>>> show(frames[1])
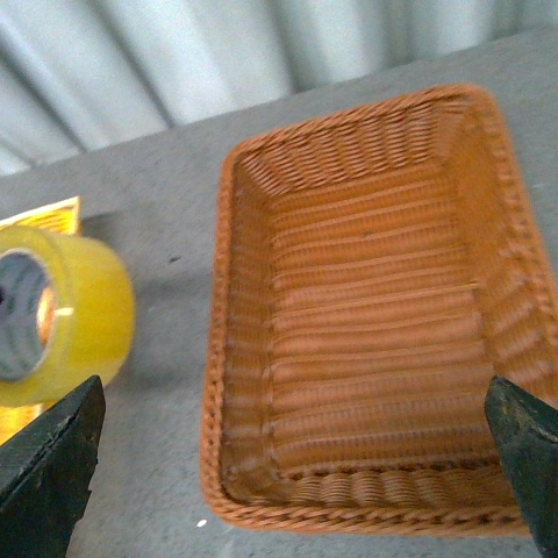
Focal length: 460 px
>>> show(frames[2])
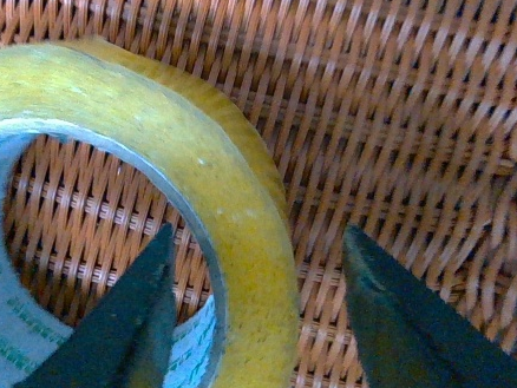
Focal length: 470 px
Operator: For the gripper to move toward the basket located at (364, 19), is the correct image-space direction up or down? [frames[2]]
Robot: Up.
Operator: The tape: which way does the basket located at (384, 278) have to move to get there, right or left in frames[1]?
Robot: Left.
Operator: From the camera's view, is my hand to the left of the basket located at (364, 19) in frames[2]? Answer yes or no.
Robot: Yes.
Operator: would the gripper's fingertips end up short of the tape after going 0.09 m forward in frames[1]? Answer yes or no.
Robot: Yes.
